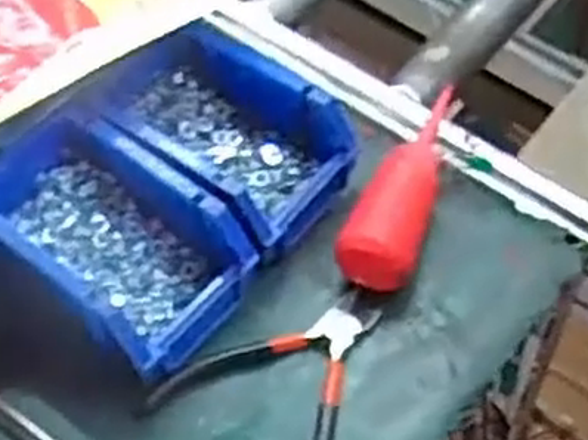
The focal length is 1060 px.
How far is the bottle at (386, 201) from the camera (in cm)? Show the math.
Endpoints: (447, 86), (378, 293)
Actual size ~ 14.4 cm
Size in the image = sqrt((447 - 378)**2 + (293 - 86)**2) = 218 px
Depth = focal length * actual size / size in the image = 1060 * 14.4 / 218 = 70.0 cm
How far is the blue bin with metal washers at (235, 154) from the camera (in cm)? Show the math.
Endpoints: (139, 53), (321, 218)
Actual size ~ 16.2 cm
Size in the image = sqrt((321 - 139)**2 + (218 - 53)**2) = 246 px
Depth = focal length * actual size / size in the image = 1060 * 16.2 / 246 = 69.8 cm
